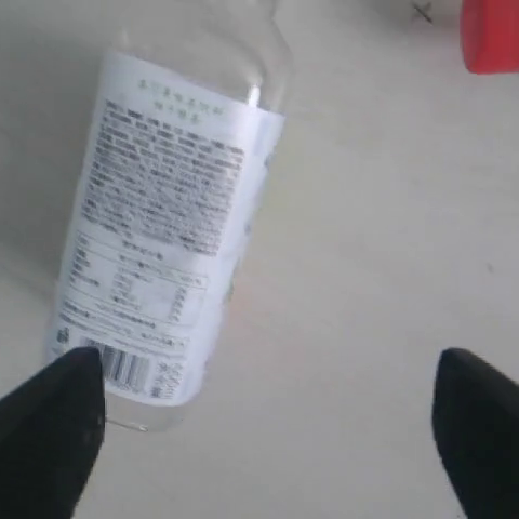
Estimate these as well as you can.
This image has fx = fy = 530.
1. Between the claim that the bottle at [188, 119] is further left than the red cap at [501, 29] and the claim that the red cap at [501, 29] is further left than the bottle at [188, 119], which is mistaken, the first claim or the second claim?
the second claim
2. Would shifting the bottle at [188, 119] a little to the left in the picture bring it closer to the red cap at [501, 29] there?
no
